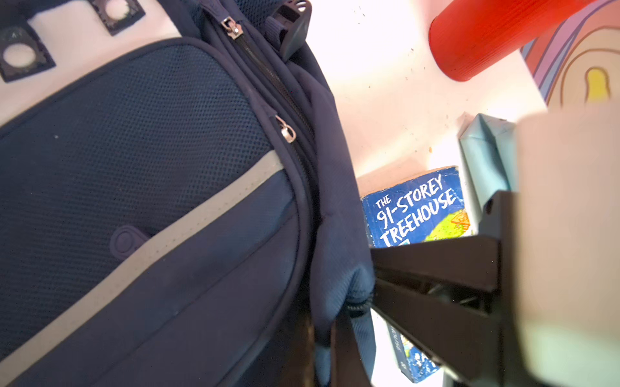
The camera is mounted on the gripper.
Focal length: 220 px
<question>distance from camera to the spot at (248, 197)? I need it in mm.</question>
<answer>It's about 100 mm away.</answer>
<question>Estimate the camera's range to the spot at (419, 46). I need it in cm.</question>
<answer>About 32.0 cm.</answer>
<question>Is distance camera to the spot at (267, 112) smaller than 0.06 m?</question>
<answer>no</answer>
